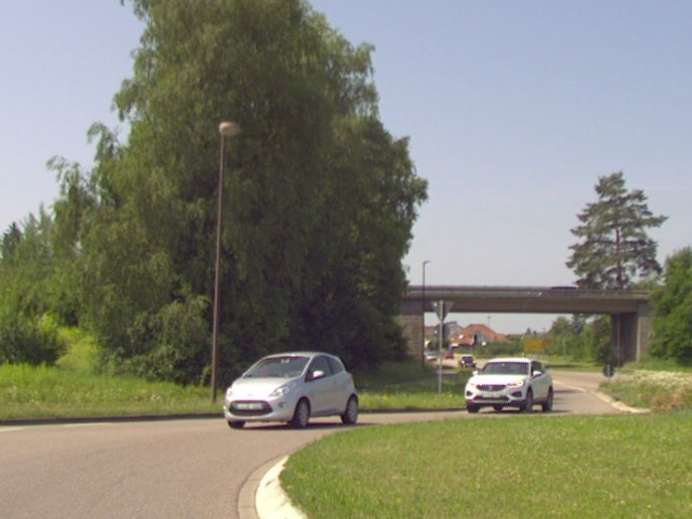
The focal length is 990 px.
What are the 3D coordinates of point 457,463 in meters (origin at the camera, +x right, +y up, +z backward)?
(1.09, -1.96, -9.79)

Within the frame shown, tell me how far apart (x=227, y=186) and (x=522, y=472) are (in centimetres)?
2811

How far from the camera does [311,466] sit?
31.6ft

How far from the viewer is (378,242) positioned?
48017 mm

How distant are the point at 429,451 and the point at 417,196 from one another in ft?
192

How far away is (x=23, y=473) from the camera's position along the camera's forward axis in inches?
424

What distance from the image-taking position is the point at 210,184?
1507 inches

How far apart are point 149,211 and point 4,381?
8.43 meters

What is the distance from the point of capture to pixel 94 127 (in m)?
40.1

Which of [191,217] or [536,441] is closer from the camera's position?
[536,441]

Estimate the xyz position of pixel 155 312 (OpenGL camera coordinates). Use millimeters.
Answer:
(-7279, -1943, -37244)

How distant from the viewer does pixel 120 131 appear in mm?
40260

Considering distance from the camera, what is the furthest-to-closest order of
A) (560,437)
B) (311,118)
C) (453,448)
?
(311,118) > (560,437) > (453,448)

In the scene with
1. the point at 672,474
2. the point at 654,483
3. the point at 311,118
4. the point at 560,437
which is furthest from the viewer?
the point at 311,118

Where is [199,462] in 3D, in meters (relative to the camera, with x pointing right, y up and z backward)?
(-1.79, -2.39, -11.83)

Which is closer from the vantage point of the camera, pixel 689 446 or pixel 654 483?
pixel 654 483

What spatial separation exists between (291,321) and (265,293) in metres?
1.97

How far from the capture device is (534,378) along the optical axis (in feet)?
97.9

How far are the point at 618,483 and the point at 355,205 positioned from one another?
44.2 meters

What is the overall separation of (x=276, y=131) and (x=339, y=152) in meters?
6.23

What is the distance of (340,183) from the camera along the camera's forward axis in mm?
45108

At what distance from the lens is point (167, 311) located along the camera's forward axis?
120 ft

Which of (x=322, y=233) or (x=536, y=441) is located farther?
(x=322, y=233)
